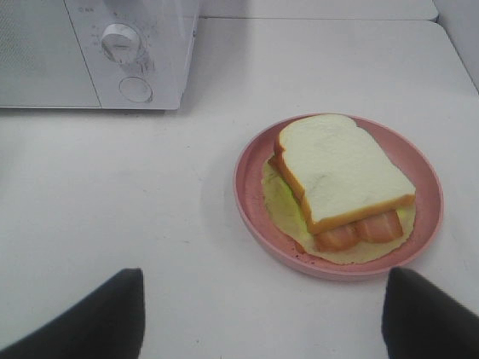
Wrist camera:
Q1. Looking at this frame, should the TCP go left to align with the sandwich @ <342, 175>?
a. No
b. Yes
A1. a

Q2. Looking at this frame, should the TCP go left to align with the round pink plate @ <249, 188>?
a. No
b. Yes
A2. b

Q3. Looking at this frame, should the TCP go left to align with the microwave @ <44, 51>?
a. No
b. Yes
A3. b

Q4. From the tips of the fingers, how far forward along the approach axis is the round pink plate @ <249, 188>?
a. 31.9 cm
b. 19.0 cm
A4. a

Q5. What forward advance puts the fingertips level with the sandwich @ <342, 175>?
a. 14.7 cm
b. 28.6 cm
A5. b

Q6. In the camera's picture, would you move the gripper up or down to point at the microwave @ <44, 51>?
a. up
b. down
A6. a

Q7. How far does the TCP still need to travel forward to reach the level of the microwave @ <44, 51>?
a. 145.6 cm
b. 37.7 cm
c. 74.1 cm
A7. b

